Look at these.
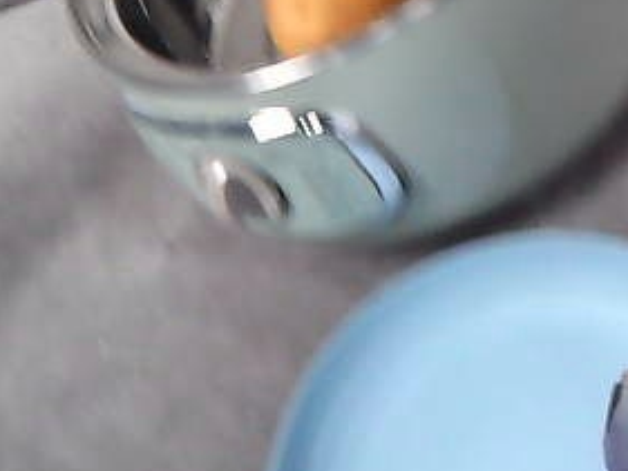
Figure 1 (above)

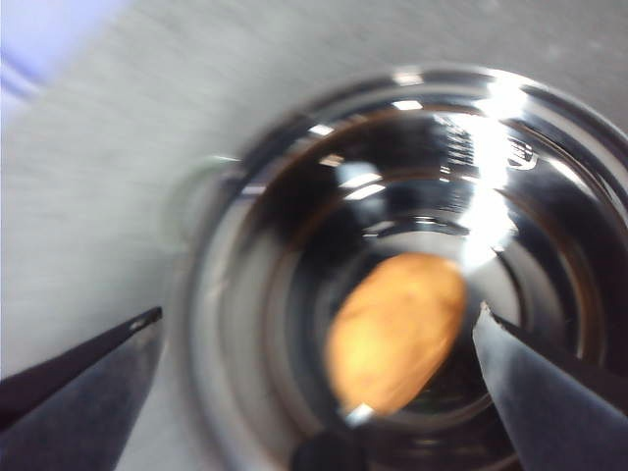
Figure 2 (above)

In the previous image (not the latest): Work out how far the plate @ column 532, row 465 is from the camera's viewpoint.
38 cm

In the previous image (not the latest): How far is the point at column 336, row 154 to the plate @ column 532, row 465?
13 cm

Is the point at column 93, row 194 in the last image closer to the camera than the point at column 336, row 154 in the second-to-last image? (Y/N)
N

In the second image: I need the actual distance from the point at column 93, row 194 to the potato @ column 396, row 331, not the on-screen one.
35 cm

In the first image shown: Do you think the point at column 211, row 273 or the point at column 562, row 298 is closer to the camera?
the point at column 562, row 298

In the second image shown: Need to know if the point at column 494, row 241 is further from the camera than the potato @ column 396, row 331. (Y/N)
Y

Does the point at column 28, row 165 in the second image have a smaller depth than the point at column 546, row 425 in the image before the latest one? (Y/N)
N

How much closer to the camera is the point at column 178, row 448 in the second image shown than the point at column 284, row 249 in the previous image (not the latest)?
15 cm

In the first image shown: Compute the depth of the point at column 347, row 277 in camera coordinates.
46 cm

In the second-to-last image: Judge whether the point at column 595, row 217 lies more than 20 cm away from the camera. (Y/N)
Y

